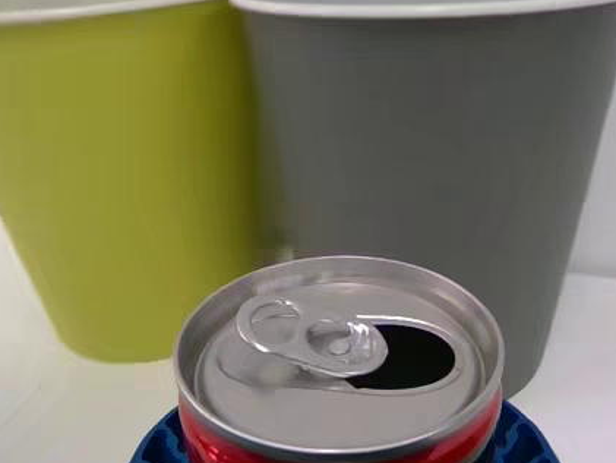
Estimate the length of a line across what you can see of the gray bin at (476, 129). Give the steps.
Physical size ~ 16.9 cm
Edges: (263, 105), (585, 190)
Size in pixels = sqrt((585 - 263)**2 + (190 - 105)**2) = 333 px
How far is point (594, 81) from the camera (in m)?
0.246
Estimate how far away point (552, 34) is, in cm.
21.7
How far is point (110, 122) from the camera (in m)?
0.300
